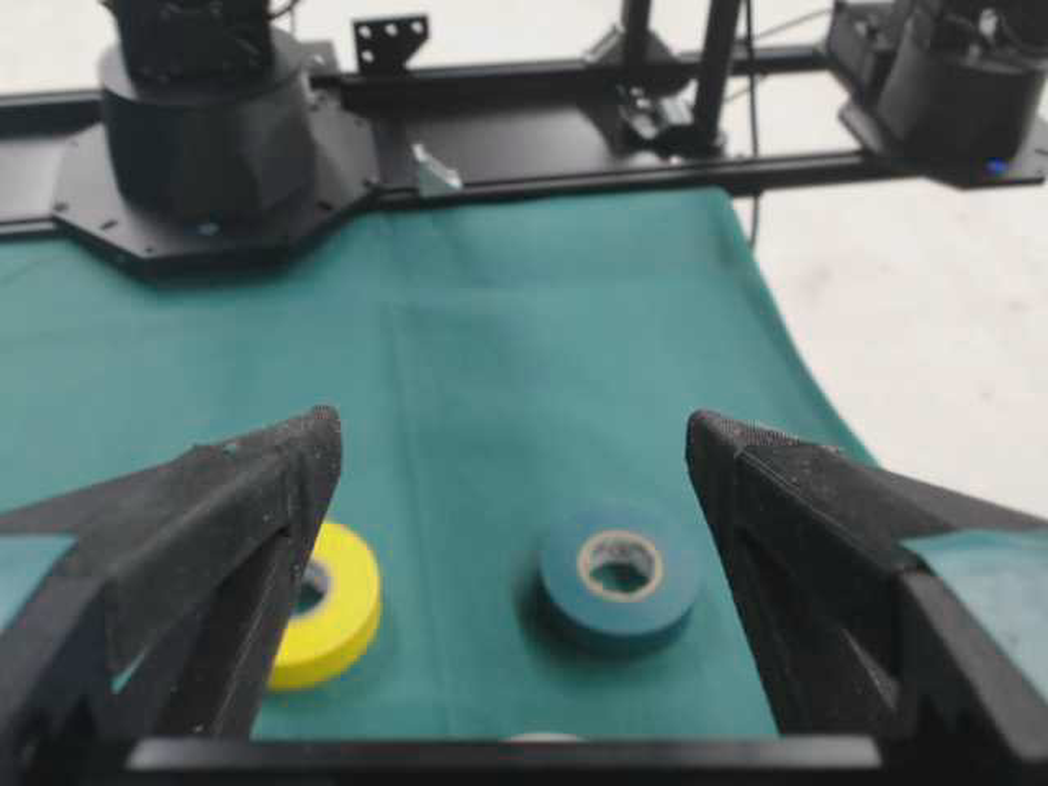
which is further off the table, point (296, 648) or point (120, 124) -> point (120, 124)
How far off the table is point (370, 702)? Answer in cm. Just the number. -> 0.0
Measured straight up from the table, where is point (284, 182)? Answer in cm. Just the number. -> 3.5
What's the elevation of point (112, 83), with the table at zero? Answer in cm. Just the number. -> 10.0
